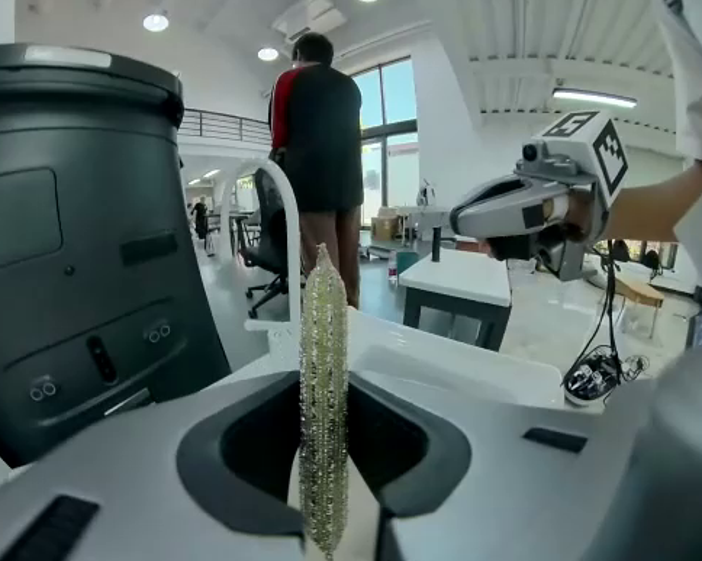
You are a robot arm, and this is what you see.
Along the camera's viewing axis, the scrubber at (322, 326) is 0.084 meters out.
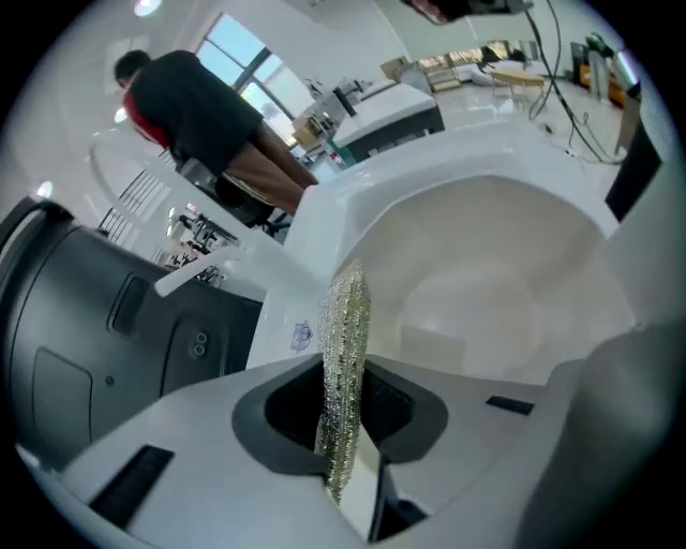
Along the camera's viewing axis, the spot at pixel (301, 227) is 0.297 meters out.
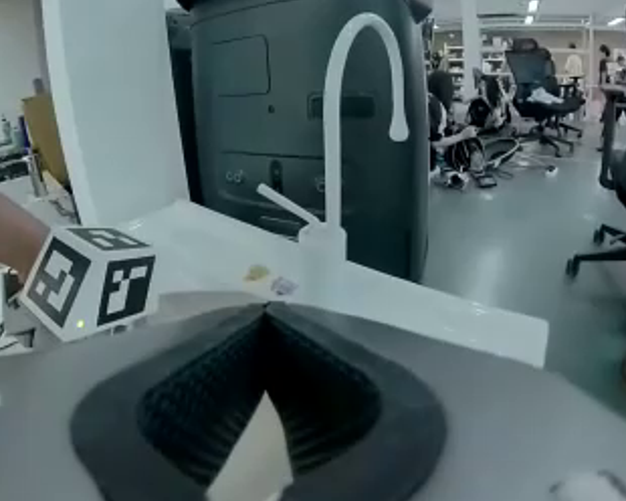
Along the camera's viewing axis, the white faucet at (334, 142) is 0.285 meters out.
